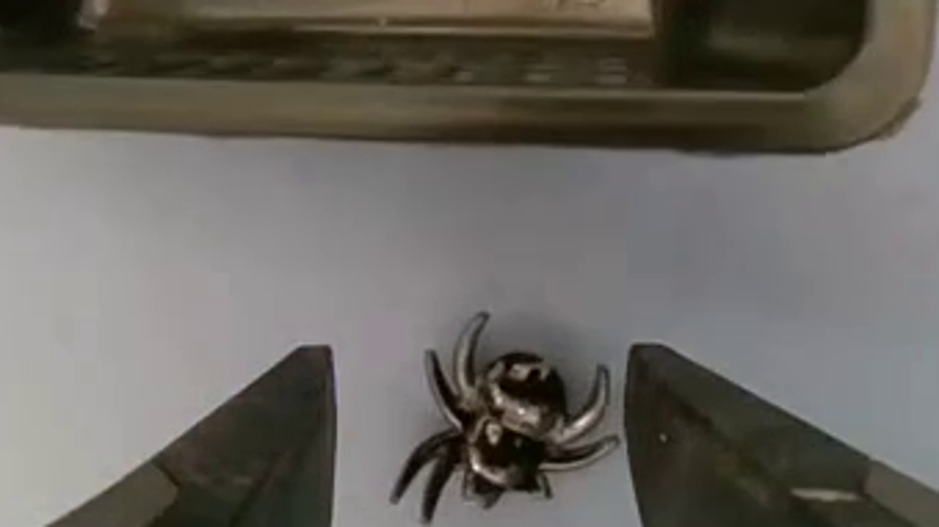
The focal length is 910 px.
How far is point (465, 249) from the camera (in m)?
0.129
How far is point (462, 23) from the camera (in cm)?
12.4
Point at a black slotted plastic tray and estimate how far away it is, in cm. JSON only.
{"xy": [296, 92], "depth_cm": 7.6}
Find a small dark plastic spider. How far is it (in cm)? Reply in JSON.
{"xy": [495, 423], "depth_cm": 12.6}
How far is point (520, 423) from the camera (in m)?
0.125
